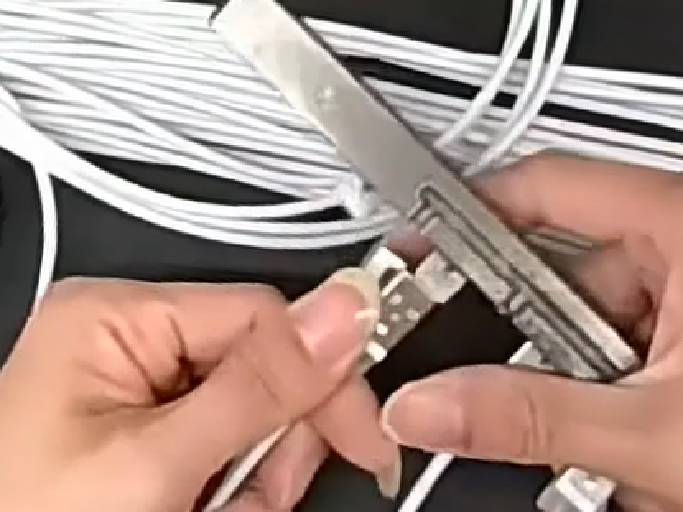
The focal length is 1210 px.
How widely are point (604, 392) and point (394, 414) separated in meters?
0.048

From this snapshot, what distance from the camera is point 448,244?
0.954 feet

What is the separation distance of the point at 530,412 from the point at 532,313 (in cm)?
2.4

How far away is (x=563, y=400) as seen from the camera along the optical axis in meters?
0.281

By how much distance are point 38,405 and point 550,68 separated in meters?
0.179

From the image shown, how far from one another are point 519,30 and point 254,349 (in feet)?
0.449

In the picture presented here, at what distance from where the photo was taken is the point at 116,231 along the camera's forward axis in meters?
0.362

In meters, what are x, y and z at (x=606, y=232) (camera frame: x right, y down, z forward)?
(0.061, -0.006, 0.283)

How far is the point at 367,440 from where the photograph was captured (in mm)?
300

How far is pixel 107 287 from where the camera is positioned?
11.64 inches

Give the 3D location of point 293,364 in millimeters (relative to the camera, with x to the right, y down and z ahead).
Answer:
(-12, 26, 289)

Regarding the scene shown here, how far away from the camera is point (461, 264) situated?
0.955ft

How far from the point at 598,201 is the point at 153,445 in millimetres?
116

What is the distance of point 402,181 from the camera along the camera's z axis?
0.951 feet

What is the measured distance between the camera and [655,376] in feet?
0.920

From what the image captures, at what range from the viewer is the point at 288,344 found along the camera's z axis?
289 mm

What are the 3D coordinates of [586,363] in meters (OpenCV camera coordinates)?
(0.058, 0.025, 0.292)
